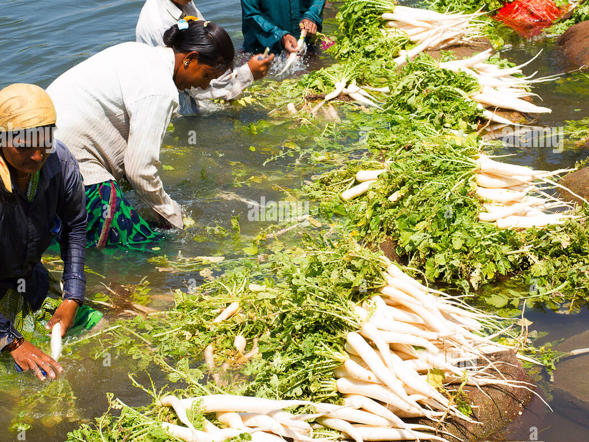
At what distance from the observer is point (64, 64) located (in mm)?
8632

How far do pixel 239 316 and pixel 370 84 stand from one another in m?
4.67

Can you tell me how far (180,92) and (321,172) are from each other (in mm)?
1624

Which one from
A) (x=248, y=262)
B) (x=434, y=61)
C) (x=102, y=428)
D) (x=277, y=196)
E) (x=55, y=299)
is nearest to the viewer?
(x=102, y=428)

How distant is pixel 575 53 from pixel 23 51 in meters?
7.80

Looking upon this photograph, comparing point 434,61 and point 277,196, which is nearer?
point 277,196

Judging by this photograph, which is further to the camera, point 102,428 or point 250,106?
point 250,106

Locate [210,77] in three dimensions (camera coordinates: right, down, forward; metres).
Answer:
(-0.58, -1.00, 4.25)

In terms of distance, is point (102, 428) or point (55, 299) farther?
point (55, 299)

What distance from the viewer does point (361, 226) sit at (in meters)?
5.08

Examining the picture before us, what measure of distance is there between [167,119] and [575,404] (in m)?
3.08

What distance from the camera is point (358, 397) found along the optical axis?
10.6 feet

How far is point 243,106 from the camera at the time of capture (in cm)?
759

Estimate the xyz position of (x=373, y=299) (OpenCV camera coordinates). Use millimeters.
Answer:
(452, 455, 3506)

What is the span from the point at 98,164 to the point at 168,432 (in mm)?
2124

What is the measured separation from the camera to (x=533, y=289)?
434 cm

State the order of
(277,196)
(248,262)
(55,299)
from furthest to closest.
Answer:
1. (277,196)
2. (248,262)
3. (55,299)

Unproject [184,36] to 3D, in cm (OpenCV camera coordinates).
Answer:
(-75, -125, 416)

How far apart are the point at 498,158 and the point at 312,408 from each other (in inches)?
150

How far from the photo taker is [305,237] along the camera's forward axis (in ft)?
14.4

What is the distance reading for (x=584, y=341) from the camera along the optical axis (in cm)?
389

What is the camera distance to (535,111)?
6592 millimetres

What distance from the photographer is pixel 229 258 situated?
4.87 meters
